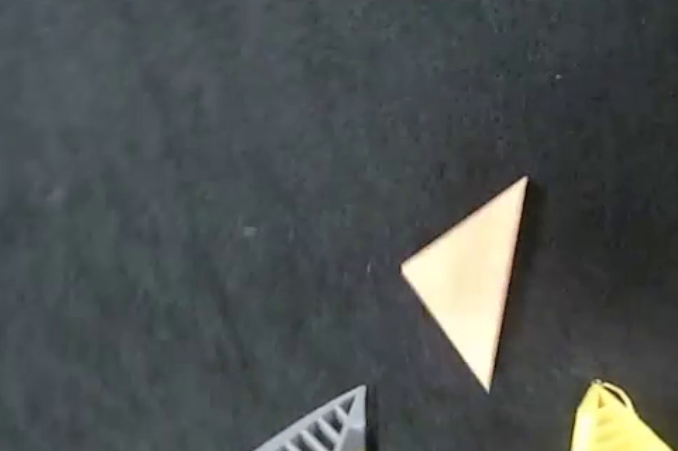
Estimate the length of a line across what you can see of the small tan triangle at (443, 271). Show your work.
Physical span ≈ 2.5 cm
Edge pixels: (402, 264), (509, 283)
Apparent span = √((509 - 402)² + (283 - 264)²) = 109 px
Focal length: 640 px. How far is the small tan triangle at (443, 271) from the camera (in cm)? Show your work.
Distance = focal length × physical span / apparent span = 640 × 2.5 / 109 = 14.7 cm
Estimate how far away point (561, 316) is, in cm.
14.7
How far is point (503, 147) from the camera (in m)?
0.143
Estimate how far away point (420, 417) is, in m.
0.156
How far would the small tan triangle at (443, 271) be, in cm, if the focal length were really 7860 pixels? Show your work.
Distance = focal length × physical span / apparent span = 7860 × 2.5 / 109 = 180.3 cm
